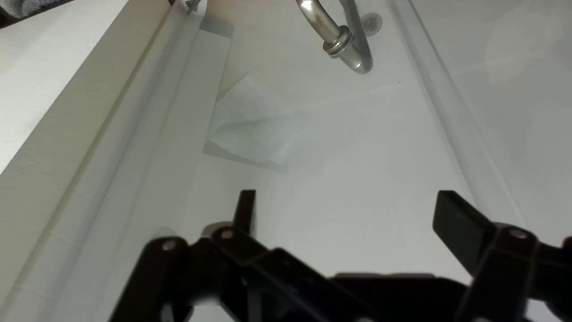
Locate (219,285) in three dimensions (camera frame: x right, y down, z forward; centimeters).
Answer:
(-2.4, 4.3, 11.4)

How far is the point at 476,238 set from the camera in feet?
0.416

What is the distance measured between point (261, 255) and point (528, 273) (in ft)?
0.242

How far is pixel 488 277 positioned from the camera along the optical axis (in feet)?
0.285

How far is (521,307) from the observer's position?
2.97 inches

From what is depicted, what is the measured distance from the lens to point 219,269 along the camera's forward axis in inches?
4.41

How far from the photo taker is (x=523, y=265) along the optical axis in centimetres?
9.2

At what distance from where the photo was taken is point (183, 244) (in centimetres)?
10.6

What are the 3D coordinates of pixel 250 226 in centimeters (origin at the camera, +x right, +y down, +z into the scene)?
(-1.4, 2.4, 12.6)

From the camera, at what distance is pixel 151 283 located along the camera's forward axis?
0.293ft

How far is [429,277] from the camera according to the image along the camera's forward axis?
0.095 m

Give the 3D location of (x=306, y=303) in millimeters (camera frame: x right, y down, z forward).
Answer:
(5, 33, 77)

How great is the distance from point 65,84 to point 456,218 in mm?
820

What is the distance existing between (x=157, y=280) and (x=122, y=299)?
1.0cm

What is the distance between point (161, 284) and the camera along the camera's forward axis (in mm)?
89

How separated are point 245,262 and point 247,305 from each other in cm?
1.6
